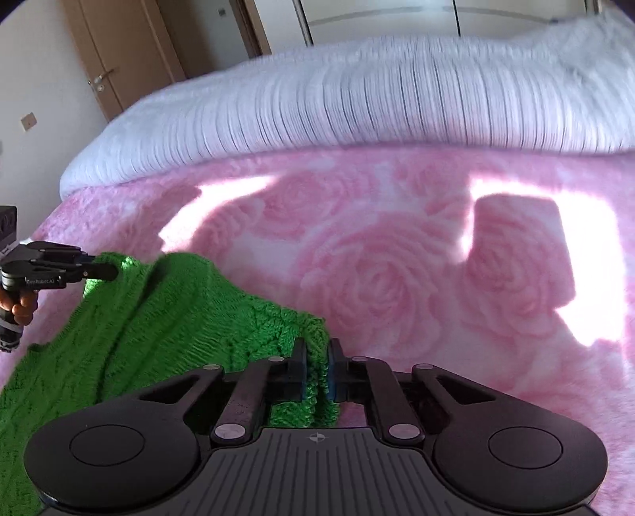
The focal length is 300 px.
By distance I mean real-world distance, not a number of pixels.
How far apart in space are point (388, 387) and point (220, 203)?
0.25m

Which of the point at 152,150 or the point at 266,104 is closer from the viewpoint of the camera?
the point at 266,104

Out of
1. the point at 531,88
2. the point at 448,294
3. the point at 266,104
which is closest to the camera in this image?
the point at 448,294

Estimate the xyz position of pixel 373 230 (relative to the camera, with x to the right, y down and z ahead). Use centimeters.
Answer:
(3.8, -3.1, 19.1)

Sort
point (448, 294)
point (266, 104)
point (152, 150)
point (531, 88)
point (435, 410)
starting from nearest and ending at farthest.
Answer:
point (435, 410), point (448, 294), point (531, 88), point (266, 104), point (152, 150)

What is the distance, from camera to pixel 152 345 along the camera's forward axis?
159mm

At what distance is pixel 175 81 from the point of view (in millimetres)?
1489

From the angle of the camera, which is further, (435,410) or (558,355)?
(558,355)

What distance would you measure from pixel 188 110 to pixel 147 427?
1.447 ft

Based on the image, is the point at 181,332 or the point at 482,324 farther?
the point at 181,332

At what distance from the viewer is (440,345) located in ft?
0.42

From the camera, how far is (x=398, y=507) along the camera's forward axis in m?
0.04

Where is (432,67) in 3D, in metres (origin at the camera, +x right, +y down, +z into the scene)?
(0.113, -0.205, 0.218)

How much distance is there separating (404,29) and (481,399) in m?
1.66

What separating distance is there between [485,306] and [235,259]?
0.17m

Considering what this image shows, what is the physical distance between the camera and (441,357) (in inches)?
4.90

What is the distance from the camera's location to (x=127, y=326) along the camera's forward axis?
0.17 meters

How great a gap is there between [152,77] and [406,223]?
1.99 metres

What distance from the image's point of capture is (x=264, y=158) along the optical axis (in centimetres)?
31.5

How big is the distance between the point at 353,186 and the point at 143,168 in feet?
1.38

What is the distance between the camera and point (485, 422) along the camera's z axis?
0.182 feet

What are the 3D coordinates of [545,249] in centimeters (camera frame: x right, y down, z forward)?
(14.1, -1.7, 14.2)

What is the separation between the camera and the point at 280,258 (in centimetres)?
19.7
